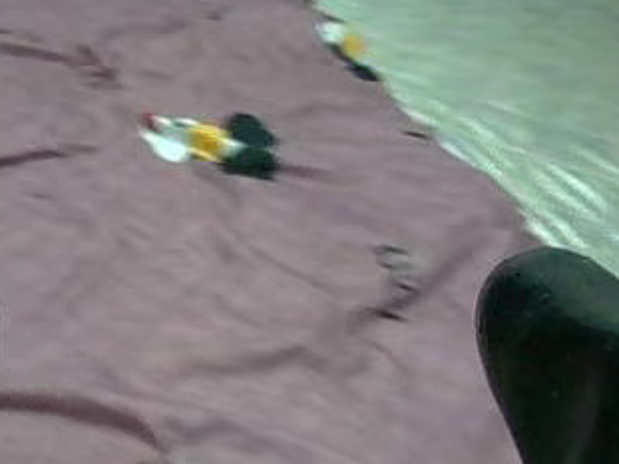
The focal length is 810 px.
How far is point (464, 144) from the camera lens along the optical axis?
2.705 feet

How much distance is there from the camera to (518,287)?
0.097 metres

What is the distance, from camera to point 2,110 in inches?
26.11

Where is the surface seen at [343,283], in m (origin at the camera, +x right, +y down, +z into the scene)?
(0.021, 0.036, 0.550)

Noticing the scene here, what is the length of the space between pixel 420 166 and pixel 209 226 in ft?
0.708

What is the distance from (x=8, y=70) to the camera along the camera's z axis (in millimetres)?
717

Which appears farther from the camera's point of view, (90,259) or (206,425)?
(90,259)

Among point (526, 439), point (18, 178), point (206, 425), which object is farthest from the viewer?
point (18, 178)

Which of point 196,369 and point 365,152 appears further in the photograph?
point 365,152

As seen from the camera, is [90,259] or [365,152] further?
[365,152]

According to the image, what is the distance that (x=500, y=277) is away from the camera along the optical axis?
0.102m

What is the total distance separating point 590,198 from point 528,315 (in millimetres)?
727

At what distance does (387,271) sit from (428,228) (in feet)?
0.243

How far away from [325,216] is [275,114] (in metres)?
0.167

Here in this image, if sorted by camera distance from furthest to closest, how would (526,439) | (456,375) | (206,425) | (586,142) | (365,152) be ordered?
(586,142), (365,152), (456,375), (206,425), (526,439)

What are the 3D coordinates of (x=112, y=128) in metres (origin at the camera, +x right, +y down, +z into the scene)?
(-0.167, -0.087, 0.670)

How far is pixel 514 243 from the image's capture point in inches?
24.77

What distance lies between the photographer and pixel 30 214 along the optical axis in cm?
56.0

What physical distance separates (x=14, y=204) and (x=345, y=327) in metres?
0.257

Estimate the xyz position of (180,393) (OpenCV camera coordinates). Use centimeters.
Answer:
(-7.1, 8.8, 43.2)

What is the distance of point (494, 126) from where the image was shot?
87.2 centimetres

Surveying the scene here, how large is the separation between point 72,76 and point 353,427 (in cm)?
44.9

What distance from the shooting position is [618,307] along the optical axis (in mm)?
83
